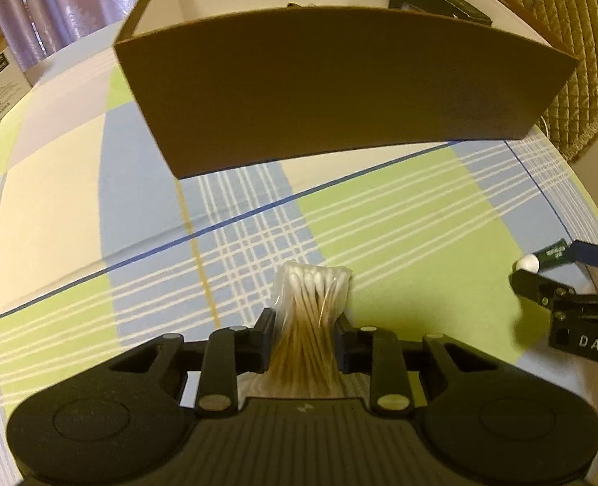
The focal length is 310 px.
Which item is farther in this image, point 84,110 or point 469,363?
point 84,110

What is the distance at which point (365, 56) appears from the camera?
14.2 cm

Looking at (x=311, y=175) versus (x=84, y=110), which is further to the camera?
(x=84, y=110)

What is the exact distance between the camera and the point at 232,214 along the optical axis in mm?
200

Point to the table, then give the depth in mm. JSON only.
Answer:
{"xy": [410, 209], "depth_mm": 205}

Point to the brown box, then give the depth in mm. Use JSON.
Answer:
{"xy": [340, 82], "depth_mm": 159}

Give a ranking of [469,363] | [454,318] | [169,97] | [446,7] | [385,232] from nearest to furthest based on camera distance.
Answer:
[469,363] → [169,97] → [454,318] → [385,232] → [446,7]

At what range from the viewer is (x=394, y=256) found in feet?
0.625

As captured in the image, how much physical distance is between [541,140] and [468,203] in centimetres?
17.1

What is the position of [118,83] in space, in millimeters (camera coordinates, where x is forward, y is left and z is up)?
(263, 204, 178)

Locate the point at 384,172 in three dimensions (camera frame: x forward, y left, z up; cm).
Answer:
(21.7, -6.4, 5.3)

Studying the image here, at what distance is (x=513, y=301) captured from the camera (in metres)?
0.176

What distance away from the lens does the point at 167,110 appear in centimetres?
14.9

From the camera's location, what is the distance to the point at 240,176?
0.696ft

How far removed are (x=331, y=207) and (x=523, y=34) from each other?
27.1cm

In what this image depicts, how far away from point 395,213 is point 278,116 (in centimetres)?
10.2

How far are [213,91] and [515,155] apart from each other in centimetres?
27.3

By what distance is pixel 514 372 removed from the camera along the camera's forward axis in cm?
6.0

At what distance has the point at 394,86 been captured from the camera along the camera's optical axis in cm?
16.6
